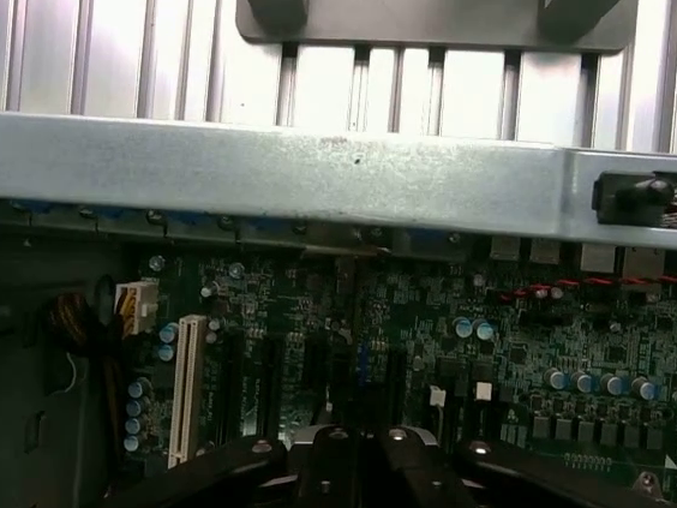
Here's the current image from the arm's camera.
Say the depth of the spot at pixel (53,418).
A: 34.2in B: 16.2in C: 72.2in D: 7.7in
D: 7.7in

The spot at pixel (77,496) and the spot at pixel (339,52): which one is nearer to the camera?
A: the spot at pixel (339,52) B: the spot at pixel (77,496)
B: the spot at pixel (77,496)

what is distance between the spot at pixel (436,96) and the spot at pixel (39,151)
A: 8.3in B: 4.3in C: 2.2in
A: 8.3in

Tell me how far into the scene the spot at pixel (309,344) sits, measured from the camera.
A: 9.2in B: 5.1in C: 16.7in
A: 9.2in

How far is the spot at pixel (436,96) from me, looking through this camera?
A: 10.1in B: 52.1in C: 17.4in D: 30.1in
A: 10.1in

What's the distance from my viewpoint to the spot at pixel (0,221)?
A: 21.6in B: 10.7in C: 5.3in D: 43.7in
C: 5.3in

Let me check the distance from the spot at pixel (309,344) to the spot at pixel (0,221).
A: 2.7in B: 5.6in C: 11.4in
B: 5.6in

